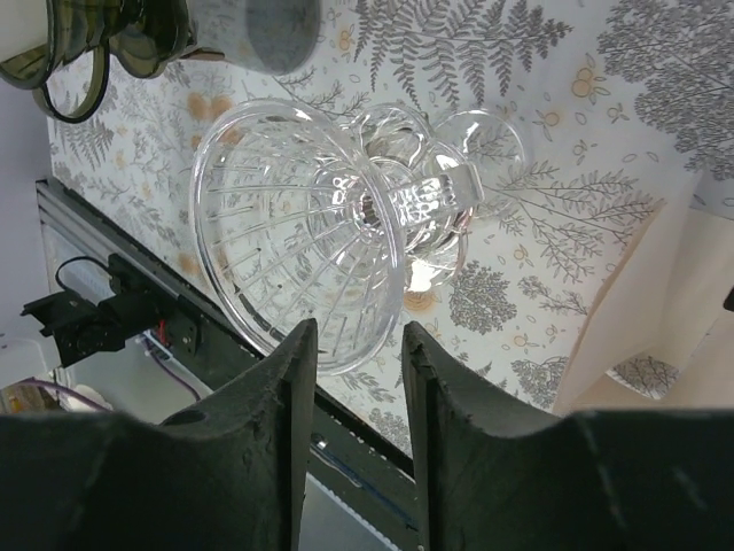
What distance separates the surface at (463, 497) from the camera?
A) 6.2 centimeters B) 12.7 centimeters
A) 6.2 centimeters
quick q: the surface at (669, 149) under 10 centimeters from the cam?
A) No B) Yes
A) No
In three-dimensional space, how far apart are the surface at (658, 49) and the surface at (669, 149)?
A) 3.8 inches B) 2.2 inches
B) 2.2 inches
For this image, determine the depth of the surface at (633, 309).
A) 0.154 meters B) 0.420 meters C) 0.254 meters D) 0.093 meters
C) 0.254 meters
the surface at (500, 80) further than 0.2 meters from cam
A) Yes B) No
A) Yes
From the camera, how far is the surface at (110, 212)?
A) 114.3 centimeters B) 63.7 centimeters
B) 63.7 centimeters
